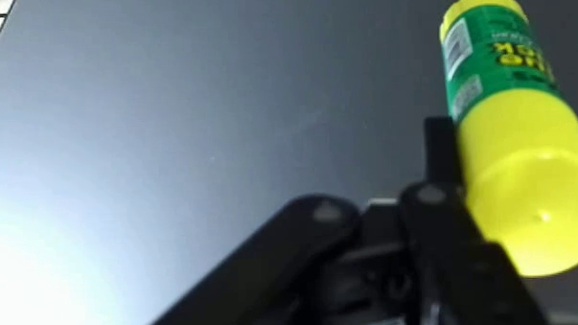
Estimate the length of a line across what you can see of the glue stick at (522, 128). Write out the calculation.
Actual size: about 2.7 cm
Edges: (460, 158), (569, 107)
Apparent size = sqrt((569 - 460)^2 + (158 - 107)^2) = 120 px
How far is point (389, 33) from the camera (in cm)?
38.9
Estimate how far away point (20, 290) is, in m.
0.43
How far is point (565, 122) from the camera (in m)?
0.15
